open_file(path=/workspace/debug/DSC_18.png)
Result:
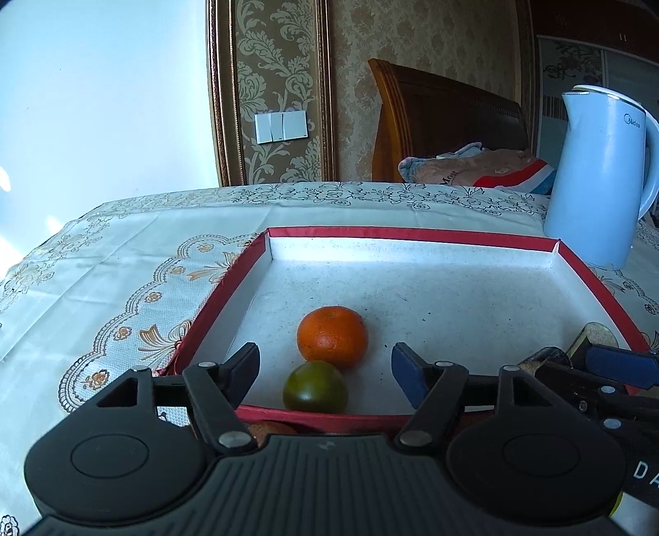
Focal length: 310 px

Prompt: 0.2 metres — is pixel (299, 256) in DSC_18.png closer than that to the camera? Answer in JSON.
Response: {"value": false}

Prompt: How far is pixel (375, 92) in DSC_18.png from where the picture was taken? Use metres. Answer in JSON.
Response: {"value_m": 1.080}

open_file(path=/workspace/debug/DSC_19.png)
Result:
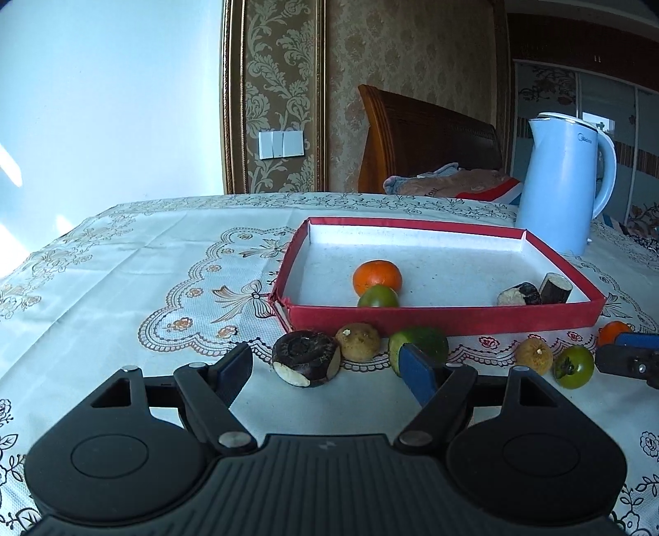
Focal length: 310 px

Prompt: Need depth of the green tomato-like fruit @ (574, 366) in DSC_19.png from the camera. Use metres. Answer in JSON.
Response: {"value_m": 0.159}

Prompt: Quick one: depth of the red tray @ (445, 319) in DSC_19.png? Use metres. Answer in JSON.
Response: {"value_m": 0.223}

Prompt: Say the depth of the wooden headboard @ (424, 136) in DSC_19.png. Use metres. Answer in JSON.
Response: {"value_m": 1.427}

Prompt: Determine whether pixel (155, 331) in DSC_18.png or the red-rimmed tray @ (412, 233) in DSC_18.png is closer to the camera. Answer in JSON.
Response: {"value": "pixel (155, 331) in DSC_18.png"}

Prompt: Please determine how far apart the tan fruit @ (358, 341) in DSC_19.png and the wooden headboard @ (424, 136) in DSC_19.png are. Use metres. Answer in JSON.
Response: {"value_m": 1.518}

